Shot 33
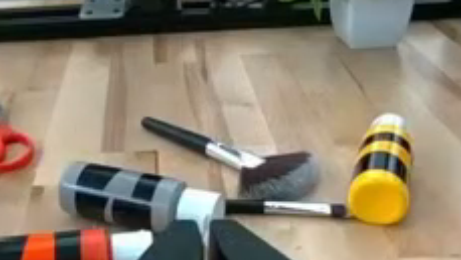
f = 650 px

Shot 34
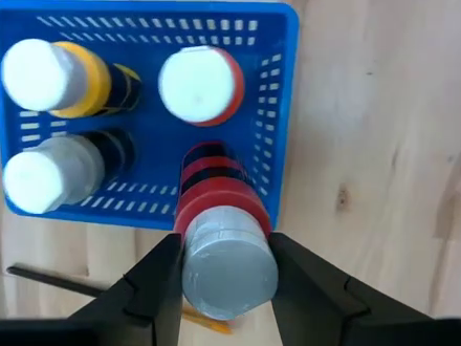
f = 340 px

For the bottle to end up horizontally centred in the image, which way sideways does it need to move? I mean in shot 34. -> Right.
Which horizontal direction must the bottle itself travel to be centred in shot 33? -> Left.
